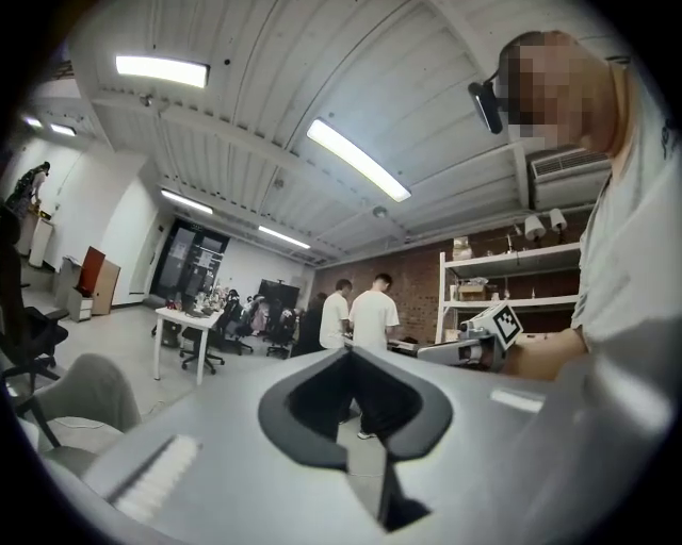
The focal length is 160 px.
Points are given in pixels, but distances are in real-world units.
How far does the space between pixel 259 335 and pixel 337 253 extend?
10.957ft

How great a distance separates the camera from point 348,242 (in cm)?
403.2

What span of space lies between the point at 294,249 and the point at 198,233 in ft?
9.53

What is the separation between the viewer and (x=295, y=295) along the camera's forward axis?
16.821ft

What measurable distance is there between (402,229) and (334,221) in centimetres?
137.0

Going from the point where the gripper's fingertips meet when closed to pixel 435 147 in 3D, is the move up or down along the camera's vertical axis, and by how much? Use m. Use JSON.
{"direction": "up", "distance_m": 1.328}

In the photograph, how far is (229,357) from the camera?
2.21 m

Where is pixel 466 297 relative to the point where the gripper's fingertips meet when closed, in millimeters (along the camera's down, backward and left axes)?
(220, -1201, -1143)

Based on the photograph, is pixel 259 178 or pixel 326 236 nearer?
pixel 259 178

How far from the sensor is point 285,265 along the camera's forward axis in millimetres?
5042

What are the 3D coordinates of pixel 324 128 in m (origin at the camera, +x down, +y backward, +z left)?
(-1.139, -1.047, 0.168)

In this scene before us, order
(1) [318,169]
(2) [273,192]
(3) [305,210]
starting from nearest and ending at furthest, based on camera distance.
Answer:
(1) [318,169]
(2) [273,192]
(3) [305,210]

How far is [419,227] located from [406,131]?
184.9 centimetres

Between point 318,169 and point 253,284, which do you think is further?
point 253,284

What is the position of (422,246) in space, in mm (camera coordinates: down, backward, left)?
(-407, -2719, -1389)

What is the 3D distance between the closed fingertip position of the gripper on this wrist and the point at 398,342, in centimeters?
221.1

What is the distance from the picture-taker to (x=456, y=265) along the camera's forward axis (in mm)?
1508

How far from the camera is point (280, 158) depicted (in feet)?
5.33

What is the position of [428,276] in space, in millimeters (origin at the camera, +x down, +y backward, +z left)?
(118, -2435, -1355)

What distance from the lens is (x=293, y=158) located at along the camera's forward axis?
1722 millimetres

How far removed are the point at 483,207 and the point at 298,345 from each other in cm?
360.6

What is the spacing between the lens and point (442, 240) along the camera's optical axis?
2425mm

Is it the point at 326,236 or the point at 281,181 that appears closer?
the point at 281,181

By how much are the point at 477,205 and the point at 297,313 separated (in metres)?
3.90

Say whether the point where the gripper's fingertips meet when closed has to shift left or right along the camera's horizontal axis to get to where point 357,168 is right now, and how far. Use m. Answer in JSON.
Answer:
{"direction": "right", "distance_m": 0.110}

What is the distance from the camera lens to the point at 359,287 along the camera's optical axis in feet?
12.05

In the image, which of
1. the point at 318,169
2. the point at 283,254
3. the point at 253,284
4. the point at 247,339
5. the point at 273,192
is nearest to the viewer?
the point at 318,169
